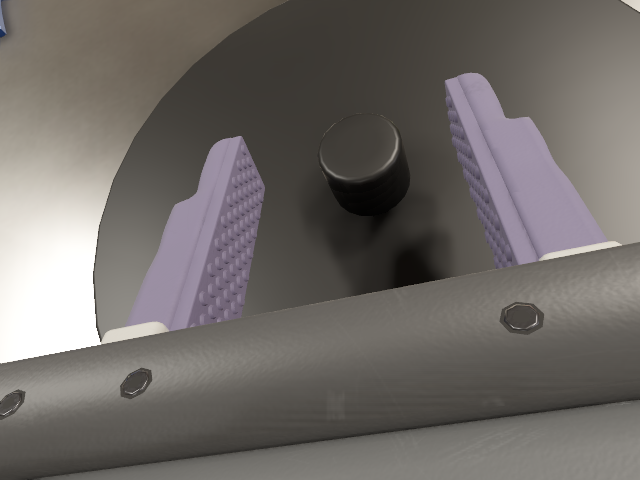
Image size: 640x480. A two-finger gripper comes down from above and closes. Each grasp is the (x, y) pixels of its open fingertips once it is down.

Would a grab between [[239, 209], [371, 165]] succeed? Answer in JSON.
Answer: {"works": false, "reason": "finger_hits_object"}

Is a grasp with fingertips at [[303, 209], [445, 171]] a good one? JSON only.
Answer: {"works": true}

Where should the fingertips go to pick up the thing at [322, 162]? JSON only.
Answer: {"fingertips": [[301, 200], [438, 149]]}

